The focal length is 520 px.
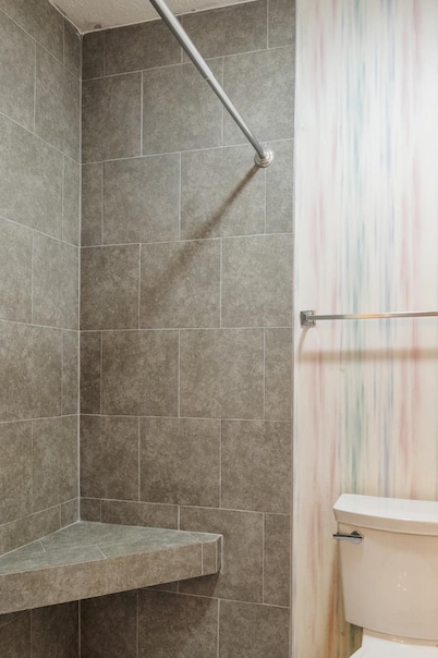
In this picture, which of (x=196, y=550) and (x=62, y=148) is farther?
(x=62, y=148)

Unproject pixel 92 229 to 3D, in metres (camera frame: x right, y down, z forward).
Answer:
(-0.48, -0.37, 2.14)

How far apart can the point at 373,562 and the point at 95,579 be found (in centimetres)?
87

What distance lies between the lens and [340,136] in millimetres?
1831

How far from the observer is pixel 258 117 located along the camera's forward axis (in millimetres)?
1930

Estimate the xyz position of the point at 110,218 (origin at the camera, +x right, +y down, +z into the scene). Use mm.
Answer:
(-406, -411, 2111)

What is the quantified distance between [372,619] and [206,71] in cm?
161

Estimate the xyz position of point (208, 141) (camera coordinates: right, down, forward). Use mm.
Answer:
(-29, -664, 1981)

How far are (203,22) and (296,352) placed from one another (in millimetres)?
1250

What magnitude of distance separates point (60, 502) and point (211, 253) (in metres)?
1.08

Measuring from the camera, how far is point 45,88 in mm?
2012

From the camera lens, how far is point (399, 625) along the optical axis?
4.64 feet

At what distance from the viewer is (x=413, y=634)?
1399 mm

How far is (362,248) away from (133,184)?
903mm

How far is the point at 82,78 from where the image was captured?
221 centimetres

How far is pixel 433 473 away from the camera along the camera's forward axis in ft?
5.24

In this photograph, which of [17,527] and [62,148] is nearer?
[17,527]

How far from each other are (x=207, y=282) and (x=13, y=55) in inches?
37.0

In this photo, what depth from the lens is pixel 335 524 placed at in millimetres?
1688

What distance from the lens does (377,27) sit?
183 centimetres
